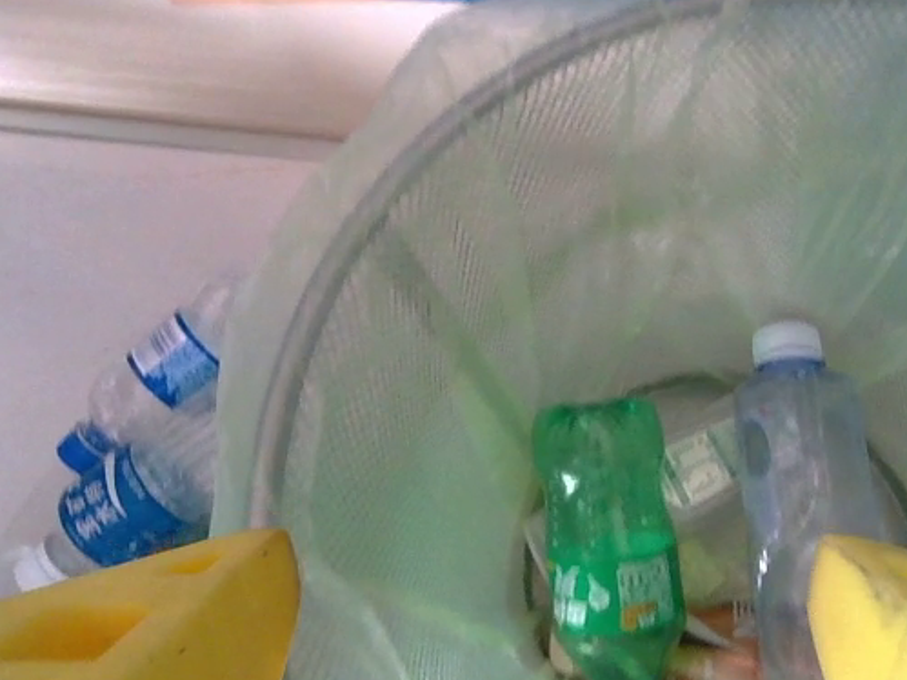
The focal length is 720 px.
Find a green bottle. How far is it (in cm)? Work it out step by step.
Pixel: (604, 566)
Edges: (549, 582), (679, 568)
Span in pixels = sqrt((679 - 549)^2 + (582 - 568)^2) = 131 px
Actual span ≈ 5.9 cm
Depth = focal length * actual span / span in pixels = 720 * 5.9 / 131 = 32.4 cm
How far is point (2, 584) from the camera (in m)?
0.437
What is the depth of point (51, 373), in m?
0.496
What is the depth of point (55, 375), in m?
0.496
